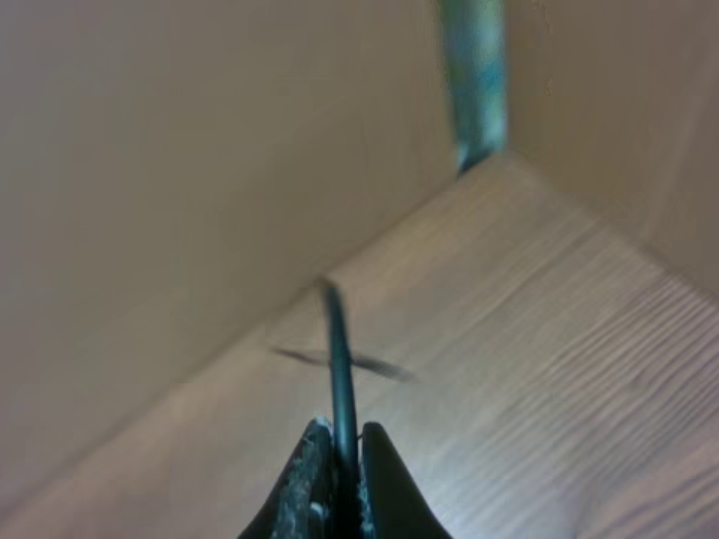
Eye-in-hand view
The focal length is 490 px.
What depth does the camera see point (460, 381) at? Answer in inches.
20.0 in.
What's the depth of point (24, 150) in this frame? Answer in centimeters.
34.4 cm.
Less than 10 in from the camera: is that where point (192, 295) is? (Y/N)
N.
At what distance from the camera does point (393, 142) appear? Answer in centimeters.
54.2 cm.
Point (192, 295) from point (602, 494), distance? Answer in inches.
17.3 in.
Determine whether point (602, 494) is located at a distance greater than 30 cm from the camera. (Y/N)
Y.
